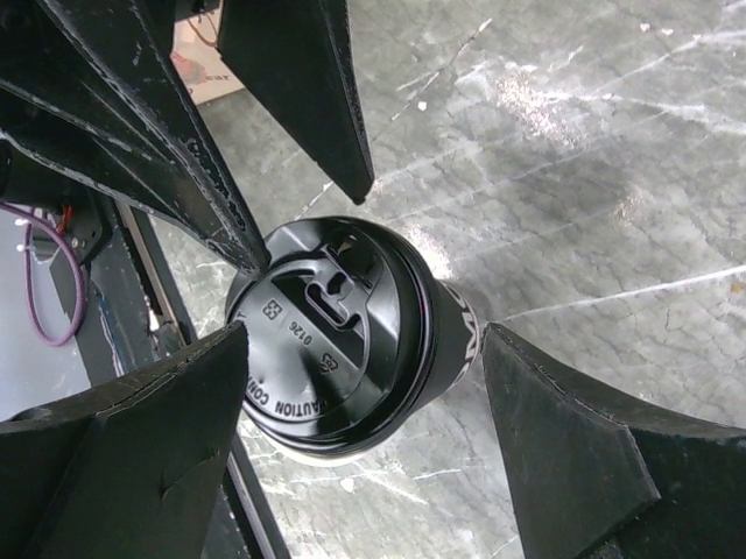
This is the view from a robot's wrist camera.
hand lined up w/ the takeout coffee near (338, 338) to within 2.9 cm? (yes/no) yes
Could you estimate how far the takeout coffee near (338, 338) is from the camera? (Unit: centimetres) Tell me briefly. Roughly 15.9 cm.
